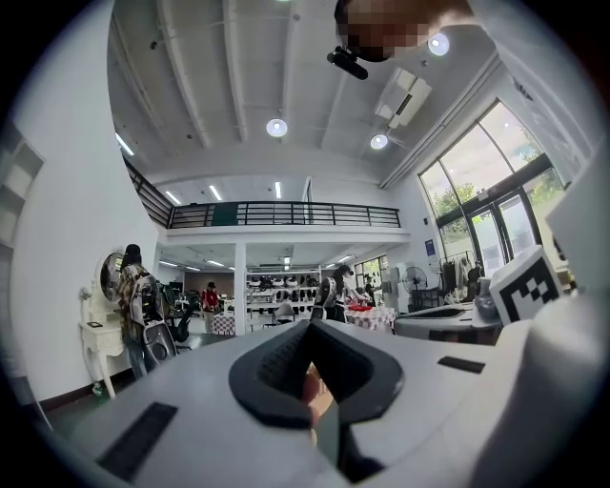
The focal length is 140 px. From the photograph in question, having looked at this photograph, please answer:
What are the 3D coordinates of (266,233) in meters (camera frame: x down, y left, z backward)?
(-0.291, 1.026, -3.586)

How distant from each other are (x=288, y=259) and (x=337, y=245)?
6.538 ft

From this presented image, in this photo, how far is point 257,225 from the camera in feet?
11.63

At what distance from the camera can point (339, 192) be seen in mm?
4584

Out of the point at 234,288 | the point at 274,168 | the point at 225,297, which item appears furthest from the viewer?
the point at 225,297

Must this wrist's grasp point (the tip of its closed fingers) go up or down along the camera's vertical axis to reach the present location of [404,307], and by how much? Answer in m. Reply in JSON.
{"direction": "down", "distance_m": 2.005}

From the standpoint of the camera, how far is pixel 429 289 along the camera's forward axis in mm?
3248

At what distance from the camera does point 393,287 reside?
4605 mm

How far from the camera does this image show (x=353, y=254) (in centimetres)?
579.7

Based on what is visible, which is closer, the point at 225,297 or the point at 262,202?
the point at 262,202

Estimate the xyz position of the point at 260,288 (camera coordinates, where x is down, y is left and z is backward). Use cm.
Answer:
(106.1, 113.0, -337.4)

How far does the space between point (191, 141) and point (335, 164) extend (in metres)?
5.26

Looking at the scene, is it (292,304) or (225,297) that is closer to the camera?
(292,304)

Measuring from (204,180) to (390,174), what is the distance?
7122 millimetres

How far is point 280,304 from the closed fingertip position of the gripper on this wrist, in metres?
3.64

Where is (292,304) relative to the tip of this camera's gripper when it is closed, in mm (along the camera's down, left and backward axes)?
(1454, 375, -3381)

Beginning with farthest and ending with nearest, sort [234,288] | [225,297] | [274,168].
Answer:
[225,297] → [274,168] → [234,288]

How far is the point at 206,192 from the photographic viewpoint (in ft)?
18.27

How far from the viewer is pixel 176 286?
5.57 m

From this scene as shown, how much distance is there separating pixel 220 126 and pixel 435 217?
7.38 metres

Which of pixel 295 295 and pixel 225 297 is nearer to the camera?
pixel 295 295

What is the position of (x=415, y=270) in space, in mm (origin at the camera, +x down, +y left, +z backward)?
(775, -3377, -3830)

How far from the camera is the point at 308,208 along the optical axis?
4275mm

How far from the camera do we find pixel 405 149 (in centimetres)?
366.9

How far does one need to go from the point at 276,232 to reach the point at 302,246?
3.411 feet

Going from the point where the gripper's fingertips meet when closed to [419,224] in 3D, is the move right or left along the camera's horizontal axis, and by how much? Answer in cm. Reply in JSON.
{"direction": "right", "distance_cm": 354.0}

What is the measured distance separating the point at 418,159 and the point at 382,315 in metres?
4.80
